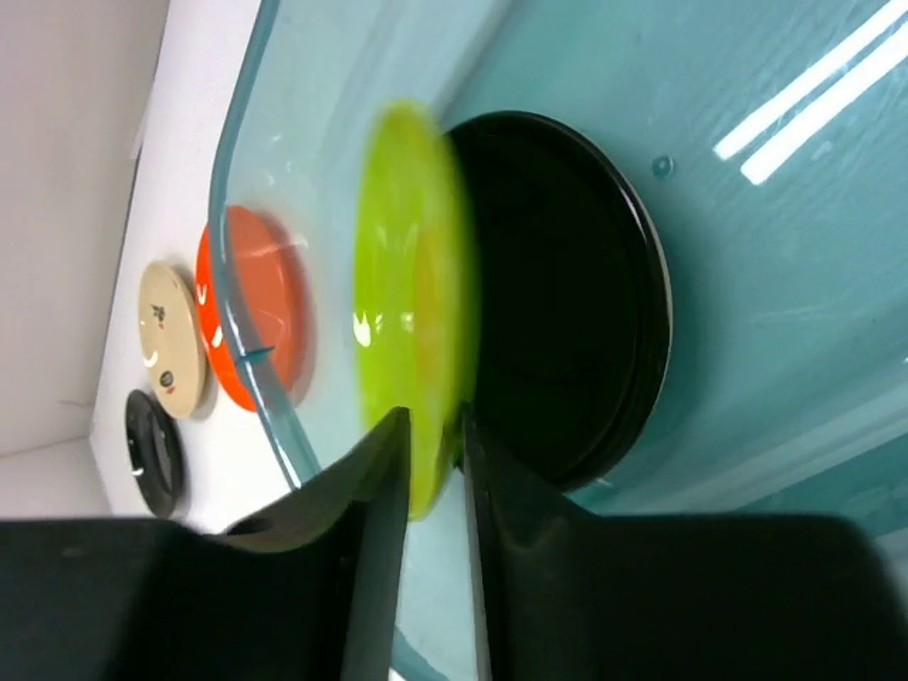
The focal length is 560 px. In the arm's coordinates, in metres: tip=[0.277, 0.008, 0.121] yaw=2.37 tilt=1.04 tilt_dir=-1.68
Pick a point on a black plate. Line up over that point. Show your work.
Black plate: pixel (575, 339)
Going straight down, the gripper lands at: (564, 385)
Error right in the image ≈ 0.004 m
Error up in the image ≈ 0.016 m
Image right, in the arm's axes = (cos(yaw), sin(yaw)) = (cos(2.37), sin(2.37)) = (-0.717, 0.697)
Image up, in the arm's axes = (-sin(yaw), cos(yaw)) = (-0.697, -0.717)
Move = error right × image right + error up × image up = 0.004 × (-0.717, 0.697) + 0.016 × (-0.697, -0.717) = (-0.014, -0.009) m
New position = tip + move = (0.277, 0.008) + (-0.014, -0.009) = (0.263, -0.001) m
Distance to move = √((-0.014)² + (-0.009)²) = 0.017 m
Already lined up (within 0.02 m)? 0.017 < 0.02, so yes
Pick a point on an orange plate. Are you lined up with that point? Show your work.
Orange plate: pixel (273, 287)
Going straight down, the gripper lands at: (564, 385)
Error right in the image ≈ -0.241 m
Error up in the image ≈ 0.030 m
Image right, in the arm's axes = (cos(yaw), sin(yaw)) = (cos(2.37), sin(2.37)) = (-0.717, 0.697)
Image up, in the arm's axes = (-sin(yaw), cos(yaw)) = (-0.697, -0.717)
Move = error right × image right + error up × image up = -0.241 × (-0.717, 0.697) + 0.030 × (-0.697, -0.717) = (0.152, -0.189) m
New position = tip + move = (0.277, 0.008) + (0.152, -0.189) = (0.429, -0.181) m
Distance to move = √(0.152² + (-0.189)²) = 0.243 m
Lined up (within 0.02 m)? 0.243 ≥ 0.02, so no
